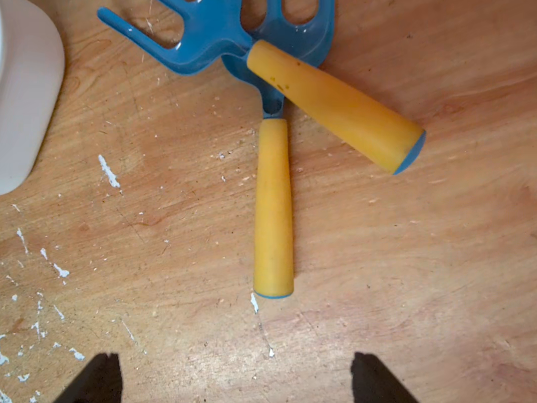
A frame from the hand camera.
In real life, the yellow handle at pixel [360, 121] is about 10.3 cm long.
